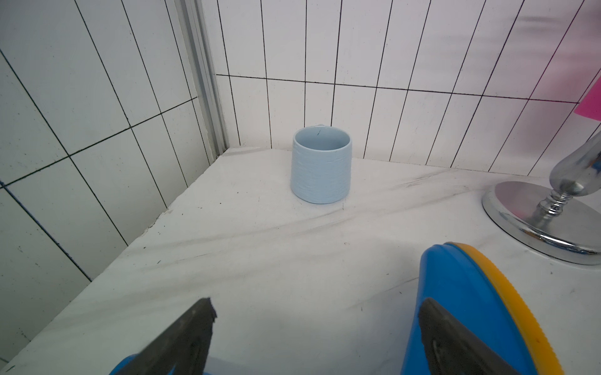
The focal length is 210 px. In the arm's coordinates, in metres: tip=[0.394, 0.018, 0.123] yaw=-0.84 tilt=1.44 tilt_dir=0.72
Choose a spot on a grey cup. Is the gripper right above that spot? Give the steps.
Grey cup: at (326, 182)
Going straight down, the gripper lands: below the image
Gap right in the image ≈ 0.036 m
Gap up in the image ≈ 0.217 m
Image right, in the arm's axes = (cos(yaw), sin(yaw)) = (cos(-0.84), sin(-0.84)) = (0.667, -0.745)
Image up, in the arm's axes = (-sin(yaw), cos(yaw)) = (0.745, 0.667)
Move = gap right · image right + gap up · image up = 0.036 · (0.667, -0.745) + 0.217 · (0.745, 0.667) = (0.186, 0.118) m
Goal = tip + move = (0.394, 0.018) + (0.186, 0.118) = (0.580, 0.136) m
Distance to move = √(0.186² + 0.118²) = 0.220 m
Lined up (within 0.02 m)? 0.220 ≥ 0.02, so no
